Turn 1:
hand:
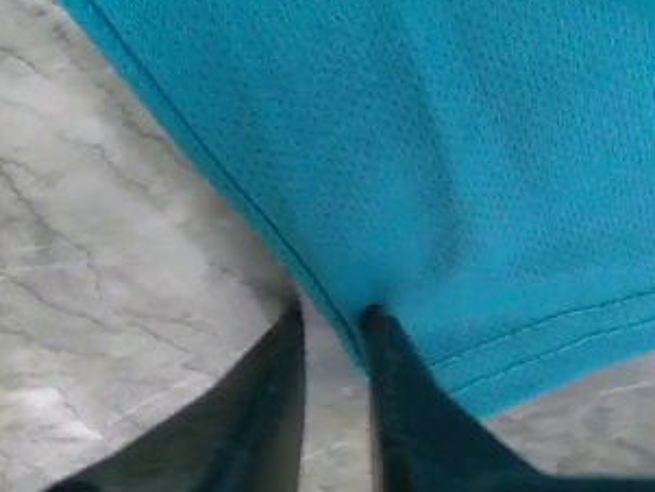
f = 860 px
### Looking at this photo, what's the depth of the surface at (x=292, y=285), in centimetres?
14.1

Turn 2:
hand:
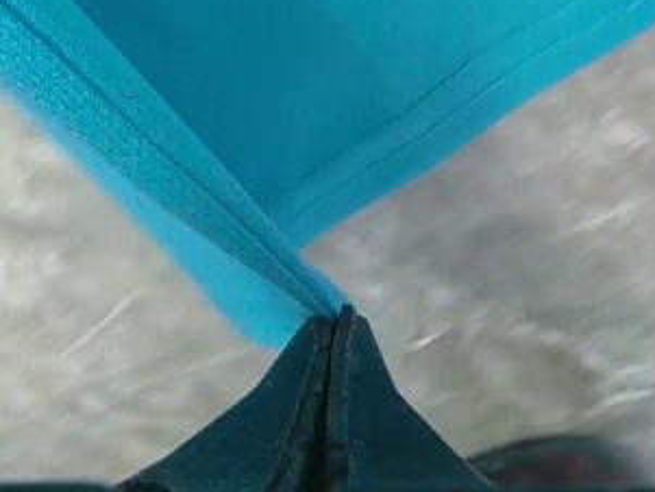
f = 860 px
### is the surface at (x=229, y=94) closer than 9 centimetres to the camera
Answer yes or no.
no

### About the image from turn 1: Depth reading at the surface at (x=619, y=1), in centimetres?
10.0

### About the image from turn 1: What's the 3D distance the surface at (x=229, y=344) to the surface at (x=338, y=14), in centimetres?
7.1

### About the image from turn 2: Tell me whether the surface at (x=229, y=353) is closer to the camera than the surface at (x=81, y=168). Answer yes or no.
no

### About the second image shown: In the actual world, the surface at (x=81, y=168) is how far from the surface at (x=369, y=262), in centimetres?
7.7

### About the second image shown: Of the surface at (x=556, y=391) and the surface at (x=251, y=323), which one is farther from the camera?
surface at (x=556, y=391)

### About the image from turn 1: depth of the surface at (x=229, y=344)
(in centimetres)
15.1

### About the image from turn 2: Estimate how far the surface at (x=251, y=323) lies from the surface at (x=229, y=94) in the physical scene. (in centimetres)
7.0

